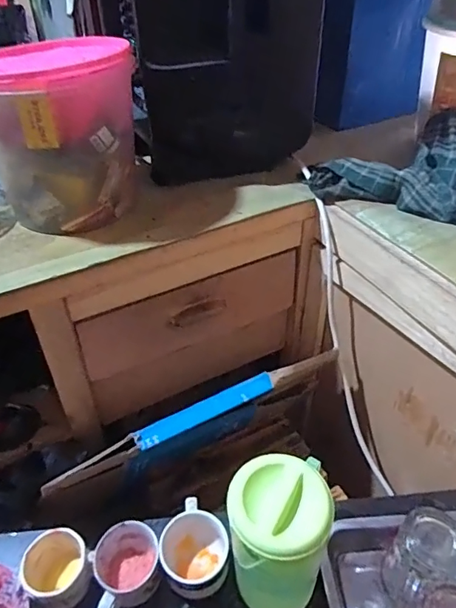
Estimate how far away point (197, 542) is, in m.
0.60
